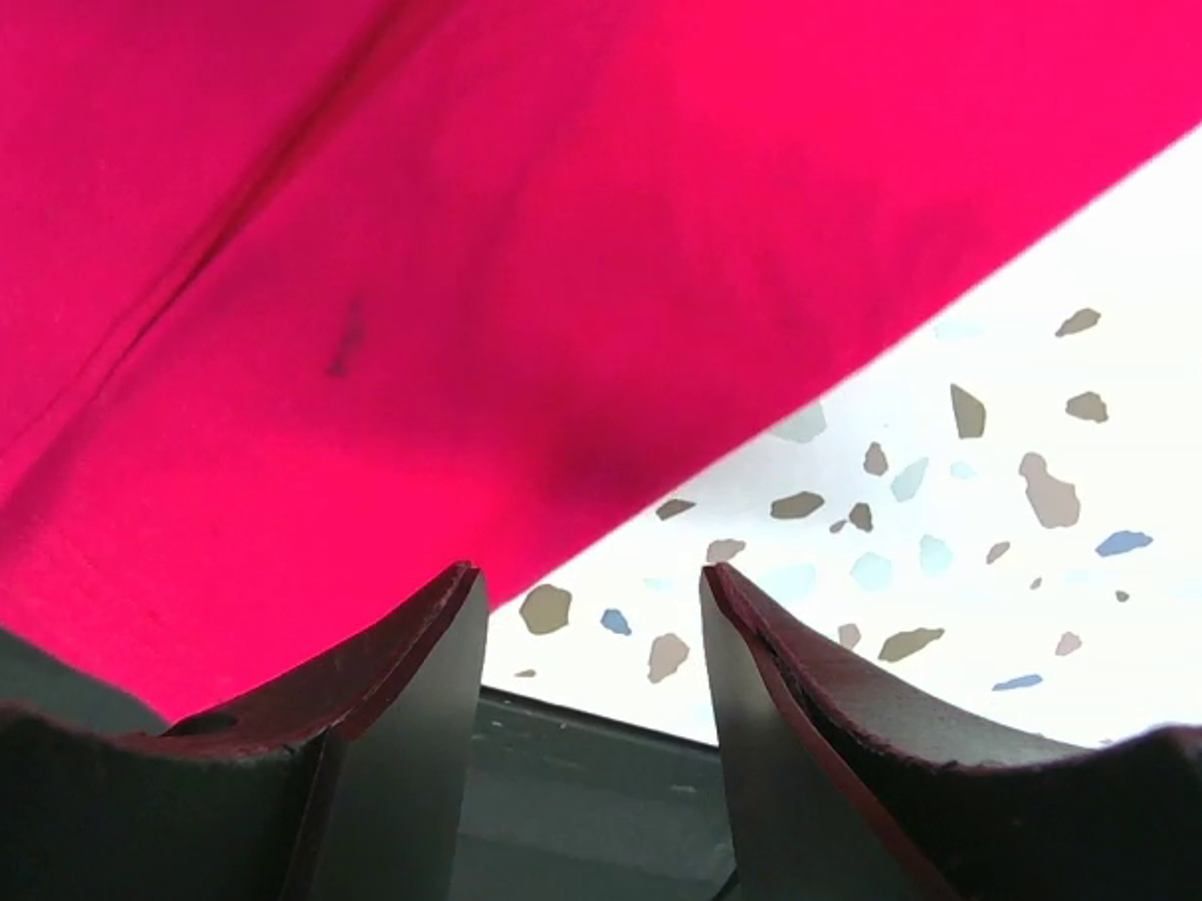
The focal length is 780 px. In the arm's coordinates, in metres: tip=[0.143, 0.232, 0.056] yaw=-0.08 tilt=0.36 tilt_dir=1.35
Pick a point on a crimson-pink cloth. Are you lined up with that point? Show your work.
Crimson-pink cloth: at (347, 296)
Where the gripper would land: (582, 466)
Offset right in the image ≈ -0.049 m
Offset up in the image ≈ 0.044 m
Image right, in the arm's axes = (cos(yaw), sin(yaw)) = (cos(-0.08), sin(-0.08)) = (0.997, -0.080)
Image up, in the arm's axes = (-sin(yaw), cos(yaw)) = (0.080, 0.997)
Move = offset right * image right + offset up * image up = -0.049 * (0.997, -0.080) + 0.044 * (0.080, 0.997) = (-0.045, 0.048) m
Goal = tip + move = (0.143, 0.232) + (-0.045, 0.048) = (0.098, 0.280) m
Length of the move = sqrt((-0.045)^2 + 0.048^2) = 0.066 m
Lined up (within 0.02 m)? 0.066 >= 0.02, so no
